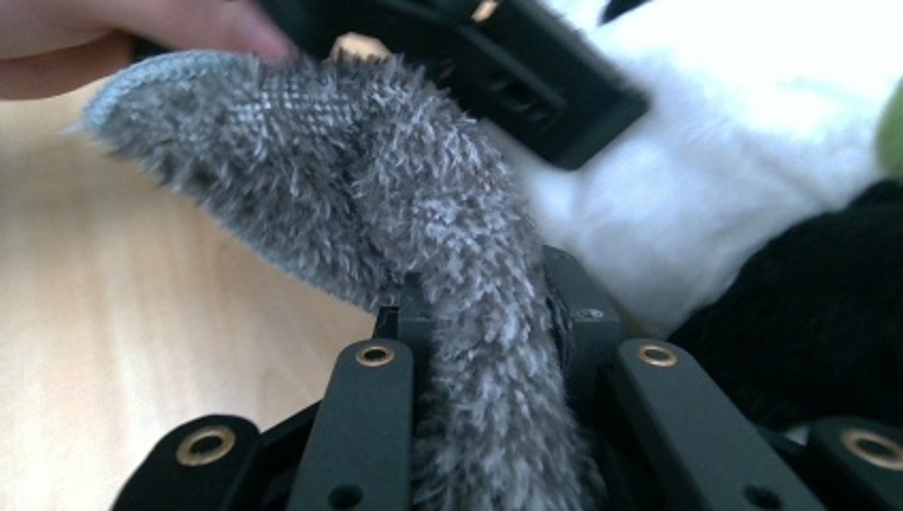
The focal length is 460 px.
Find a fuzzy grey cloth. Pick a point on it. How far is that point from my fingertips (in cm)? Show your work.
Where the fingertips would meet: at (486, 282), depth ≈ 11.2 cm
Fuzzy grey cloth: at (424, 235), depth ≈ 8.7 cm
Forward = object depth − fingertip depth = 8.7 − 11.2 = -2.5 cm
Right of the fingertips ≈ -1.4 cm
Down from the fingertips ≈ -1.0 cm
Straight-line distance = √(forward² + right² + down²) = √((-2.5)² + (-1.4)² + (-1.0)²) = 3.0 cm
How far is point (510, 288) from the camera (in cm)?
7.9
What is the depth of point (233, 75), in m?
0.092
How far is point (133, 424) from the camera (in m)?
0.152
